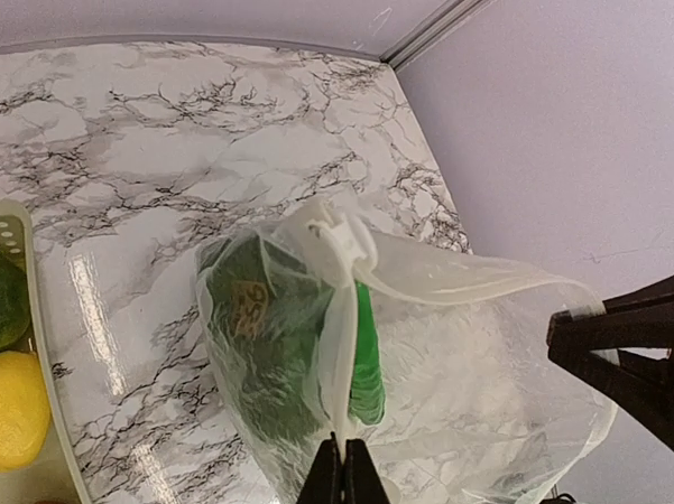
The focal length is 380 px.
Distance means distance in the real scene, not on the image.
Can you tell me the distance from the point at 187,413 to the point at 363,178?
13.48 inches

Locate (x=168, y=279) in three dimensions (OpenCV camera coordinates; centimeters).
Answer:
(-14.4, 2.3, 30.3)

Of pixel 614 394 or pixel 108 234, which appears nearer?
pixel 614 394

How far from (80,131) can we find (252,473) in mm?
348

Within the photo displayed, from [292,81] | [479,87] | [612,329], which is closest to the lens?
[612,329]

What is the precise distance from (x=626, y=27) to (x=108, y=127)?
637 millimetres

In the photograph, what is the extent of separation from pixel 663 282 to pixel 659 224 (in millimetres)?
421

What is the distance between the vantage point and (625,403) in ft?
0.35

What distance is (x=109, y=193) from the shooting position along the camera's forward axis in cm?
29.0

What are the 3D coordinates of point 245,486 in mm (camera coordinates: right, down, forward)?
(-81, 205, 281)

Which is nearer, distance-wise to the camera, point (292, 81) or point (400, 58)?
point (292, 81)

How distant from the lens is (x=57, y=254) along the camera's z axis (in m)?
0.25

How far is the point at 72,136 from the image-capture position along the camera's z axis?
27.9 cm

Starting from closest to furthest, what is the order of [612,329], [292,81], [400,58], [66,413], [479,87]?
1. [612,329]
2. [66,413]
3. [292,81]
4. [479,87]
5. [400,58]

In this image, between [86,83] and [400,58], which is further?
[400,58]

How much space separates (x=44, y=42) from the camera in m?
0.28

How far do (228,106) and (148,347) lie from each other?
267 mm

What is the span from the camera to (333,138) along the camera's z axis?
0.47 metres

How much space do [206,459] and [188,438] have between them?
24 mm

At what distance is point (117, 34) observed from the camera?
33.4 cm

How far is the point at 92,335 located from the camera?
0.25 metres

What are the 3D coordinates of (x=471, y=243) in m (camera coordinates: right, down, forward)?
(0.229, -0.015, 0.617)

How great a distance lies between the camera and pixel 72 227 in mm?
263
